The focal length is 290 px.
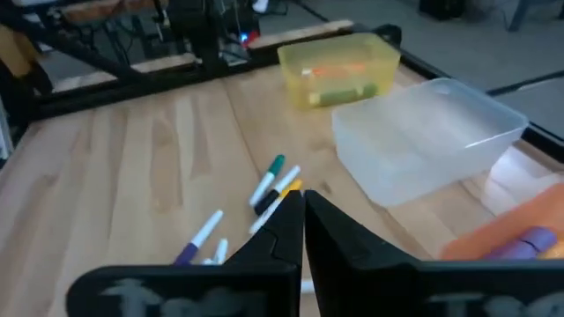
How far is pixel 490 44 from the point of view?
2446 mm

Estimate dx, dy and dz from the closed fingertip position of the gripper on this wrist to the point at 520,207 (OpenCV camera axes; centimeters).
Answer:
(18.2, 2.2, 11.9)

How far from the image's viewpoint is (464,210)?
12.25 inches

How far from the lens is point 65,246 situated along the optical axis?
32.5 centimetres

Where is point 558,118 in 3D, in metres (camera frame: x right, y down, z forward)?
(1.620, -0.226, 1.658)

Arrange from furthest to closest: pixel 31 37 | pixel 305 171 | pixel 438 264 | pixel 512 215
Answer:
pixel 31 37
pixel 305 171
pixel 512 215
pixel 438 264

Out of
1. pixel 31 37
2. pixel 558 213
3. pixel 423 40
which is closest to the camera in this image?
pixel 558 213

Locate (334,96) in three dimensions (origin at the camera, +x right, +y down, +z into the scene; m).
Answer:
(0.089, -0.102, 0.480)

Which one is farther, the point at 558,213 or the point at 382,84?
the point at 382,84

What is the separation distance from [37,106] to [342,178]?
0.596 metres

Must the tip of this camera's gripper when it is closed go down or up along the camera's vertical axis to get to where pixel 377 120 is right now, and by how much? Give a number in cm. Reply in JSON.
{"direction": "up", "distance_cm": 7.0}

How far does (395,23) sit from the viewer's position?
3011 mm

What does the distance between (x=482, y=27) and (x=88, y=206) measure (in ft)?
11.411

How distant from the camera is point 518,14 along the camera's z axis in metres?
2.572

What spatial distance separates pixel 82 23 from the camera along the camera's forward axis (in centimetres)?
134.9

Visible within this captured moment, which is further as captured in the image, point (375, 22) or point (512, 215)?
point (375, 22)

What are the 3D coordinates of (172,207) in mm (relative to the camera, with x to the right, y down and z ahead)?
(-135, 62, 355)

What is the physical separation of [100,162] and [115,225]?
5.61 inches

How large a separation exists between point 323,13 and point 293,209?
3.804 meters

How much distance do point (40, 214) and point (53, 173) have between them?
8.2 centimetres

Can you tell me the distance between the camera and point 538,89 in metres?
1.900

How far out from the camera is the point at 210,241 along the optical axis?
31.1 cm

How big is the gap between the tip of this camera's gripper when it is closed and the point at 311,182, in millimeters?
257

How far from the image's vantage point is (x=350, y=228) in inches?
2.90

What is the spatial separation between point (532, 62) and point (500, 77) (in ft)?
1.269

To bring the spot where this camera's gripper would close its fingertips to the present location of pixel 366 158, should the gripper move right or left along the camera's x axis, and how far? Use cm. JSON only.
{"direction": "right", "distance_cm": 8.2}

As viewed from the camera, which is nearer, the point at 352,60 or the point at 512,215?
the point at 512,215
